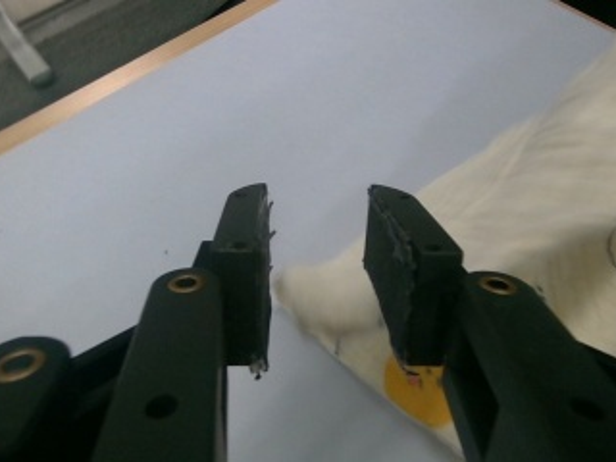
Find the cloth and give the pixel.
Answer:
(557, 203)

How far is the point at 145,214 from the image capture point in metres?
0.243

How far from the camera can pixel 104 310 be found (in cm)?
21.5

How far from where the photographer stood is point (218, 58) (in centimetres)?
30.4

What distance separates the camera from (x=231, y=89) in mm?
291

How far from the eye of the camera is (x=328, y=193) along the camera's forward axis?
9.95 inches

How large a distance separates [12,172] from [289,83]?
0.623ft

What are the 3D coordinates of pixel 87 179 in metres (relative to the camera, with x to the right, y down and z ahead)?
(-0.137, -0.032, 0.253)

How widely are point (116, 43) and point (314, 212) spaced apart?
1.317 metres

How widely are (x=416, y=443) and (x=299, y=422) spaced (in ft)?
0.177

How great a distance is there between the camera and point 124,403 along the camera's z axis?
0.168 feet

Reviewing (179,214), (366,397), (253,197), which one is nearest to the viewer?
(253,197)

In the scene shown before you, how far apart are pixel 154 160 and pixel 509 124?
0.233m

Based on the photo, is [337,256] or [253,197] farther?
[337,256]

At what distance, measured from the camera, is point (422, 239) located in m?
0.081

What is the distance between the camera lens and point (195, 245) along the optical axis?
0.234m

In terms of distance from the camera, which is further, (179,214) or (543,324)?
(179,214)

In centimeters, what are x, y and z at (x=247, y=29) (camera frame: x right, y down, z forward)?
(-4.7, -15.5, 32.0)
